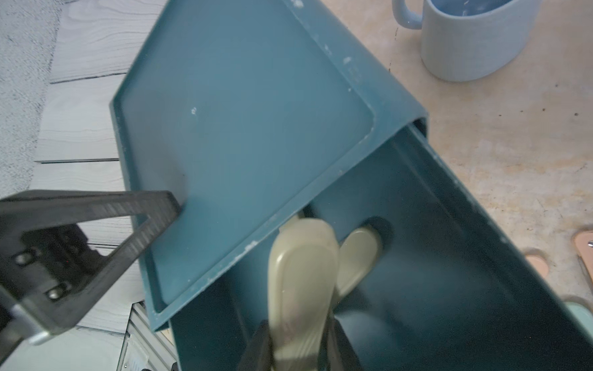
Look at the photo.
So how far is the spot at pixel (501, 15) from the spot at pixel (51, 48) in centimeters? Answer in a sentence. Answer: The spot at pixel (501, 15) and the spot at pixel (51, 48) are 83 cm apart.
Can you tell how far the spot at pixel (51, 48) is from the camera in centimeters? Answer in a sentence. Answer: The z-distance from the camera to the spot at pixel (51, 48) is 55 cm.
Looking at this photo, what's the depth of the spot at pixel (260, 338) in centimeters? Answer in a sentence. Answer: Relative to the camera, the spot at pixel (260, 338) sits at a depth of 8 cm.
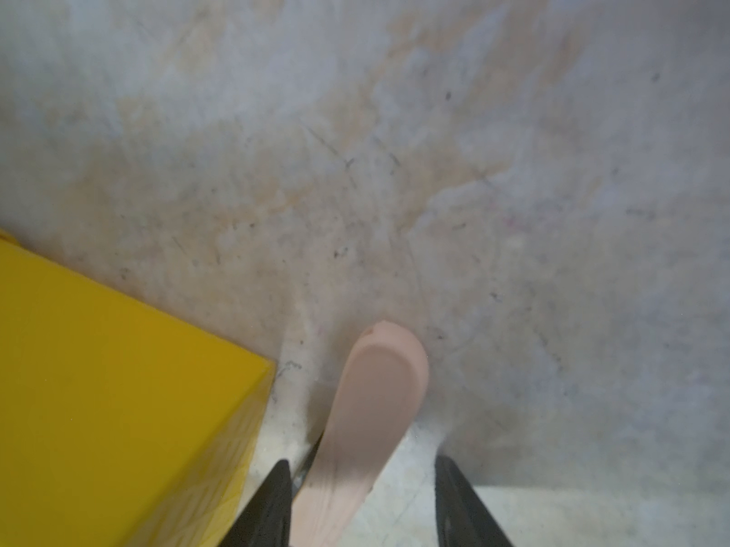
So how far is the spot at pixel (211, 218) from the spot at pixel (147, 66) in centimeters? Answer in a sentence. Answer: The spot at pixel (211, 218) and the spot at pixel (147, 66) are 4 cm apart.
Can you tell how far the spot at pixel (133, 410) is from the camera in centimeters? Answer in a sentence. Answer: The z-distance from the camera to the spot at pixel (133, 410) is 7 cm.
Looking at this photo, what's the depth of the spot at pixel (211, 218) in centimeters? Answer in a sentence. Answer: Relative to the camera, the spot at pixel (211, 218) sits at a depth of 9 cm.
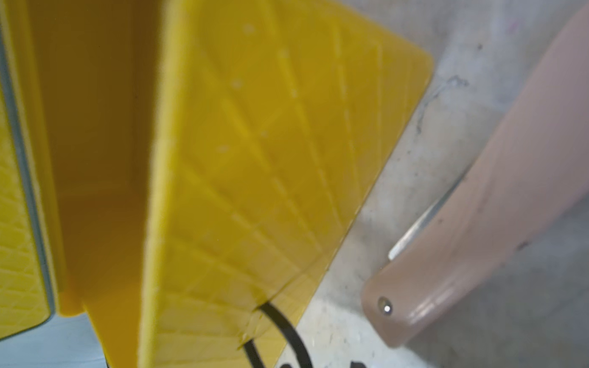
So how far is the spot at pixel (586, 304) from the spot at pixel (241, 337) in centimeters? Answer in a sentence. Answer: The spot at pixel (586, 304) and the spot at pixel (241, 337) are 10 cm apart.
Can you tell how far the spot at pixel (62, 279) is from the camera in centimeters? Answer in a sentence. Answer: The z-distance from the camera to the spot at pixel (62, 279) is 16 cm.
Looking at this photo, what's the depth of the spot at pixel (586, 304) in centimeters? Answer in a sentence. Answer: Relative to the camera, the spot at pixel (586, 304) sits at a depth of 6 cm.
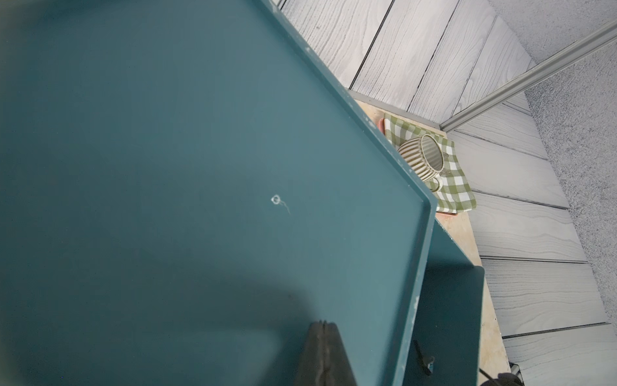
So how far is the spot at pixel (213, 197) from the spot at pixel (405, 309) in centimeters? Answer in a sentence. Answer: The spot at pixel (213, 197) and the spot at pixel (405, 309) are 11 cm apart.
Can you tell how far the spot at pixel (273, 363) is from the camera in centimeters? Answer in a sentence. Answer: The z-distance from the camera to the spot at pixel (273, 363) is 8 cm.
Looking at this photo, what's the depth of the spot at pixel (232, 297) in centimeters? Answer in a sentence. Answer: Relative to the camera, the spot at pixel (232, 297) sits at a depth of 8 cm.
